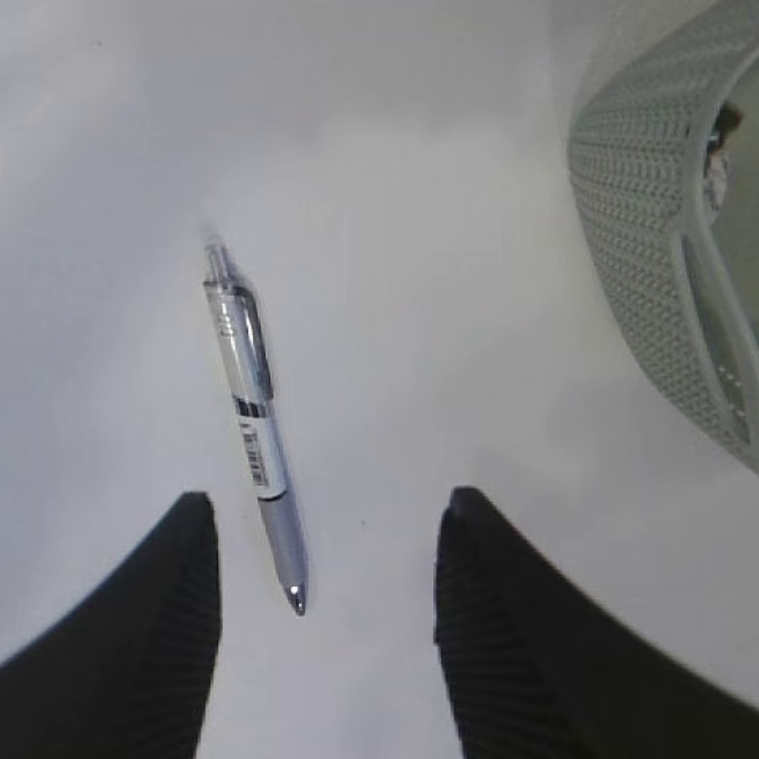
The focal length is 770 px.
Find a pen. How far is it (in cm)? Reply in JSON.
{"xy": [255, 419], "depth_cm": 27.8}
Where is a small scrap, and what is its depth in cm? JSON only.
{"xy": [717, 188], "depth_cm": 28.8}
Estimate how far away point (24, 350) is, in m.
0.263
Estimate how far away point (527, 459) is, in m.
0.318
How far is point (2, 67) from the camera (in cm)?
23.8
